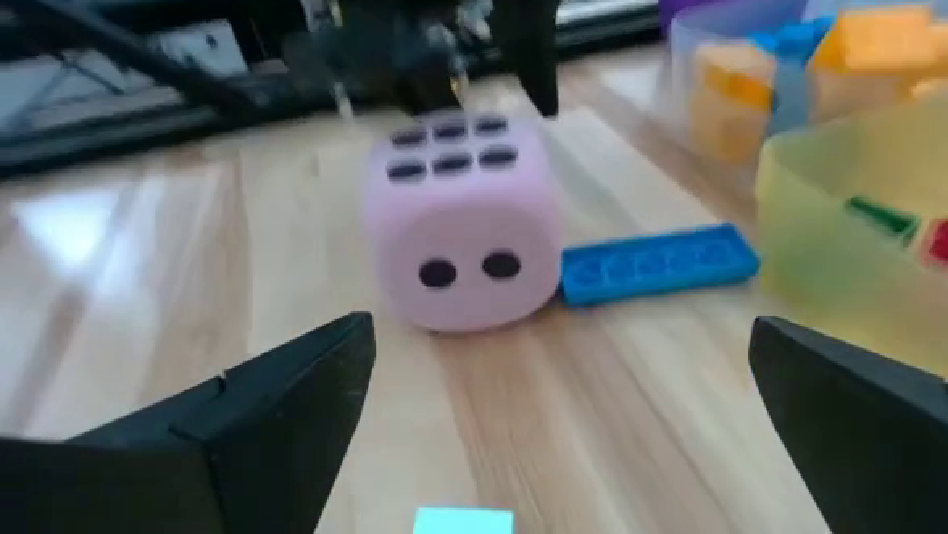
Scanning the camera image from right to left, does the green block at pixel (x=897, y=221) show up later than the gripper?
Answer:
No.
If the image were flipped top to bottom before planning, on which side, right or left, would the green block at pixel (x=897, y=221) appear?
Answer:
Right.
